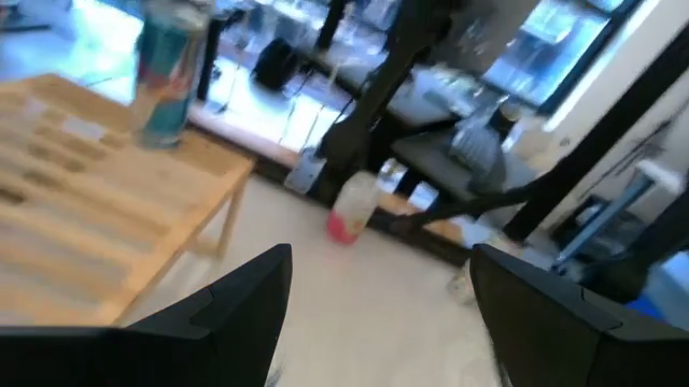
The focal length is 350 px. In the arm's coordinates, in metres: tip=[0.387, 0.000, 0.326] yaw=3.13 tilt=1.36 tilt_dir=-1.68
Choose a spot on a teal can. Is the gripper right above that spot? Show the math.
Teal can: at (167, 75)
Going straight down, the gripper lands: below the image
Error right in the image ≈ -0.160 m
Error up in the image ≈ 0.244 m
Image right, in the arm's axes = (cos(yaw), sin(yaw)) = (cos(3.13), sin(3.13)) = (-1.000, 0.012)
Image up, in the arm's axes = (-sin(yaw), cos(yaw)) = (-0.012, -1.000)
Move = error right · image right + error up · image up = -0.160 · (-1.000, 0.012) + 0.244 · (-0.012, -1.000) = (0.157, -0.246) m
New position = tip + move = (0.387, 0.000) + (0.157, -0.246) = (0.544, -0.246) m
Length of the move = √(0.157² + (-0.246)²) = 0.292 m
Lined up (within 0.02 m)? 0.292 ≥ 0.02, so no
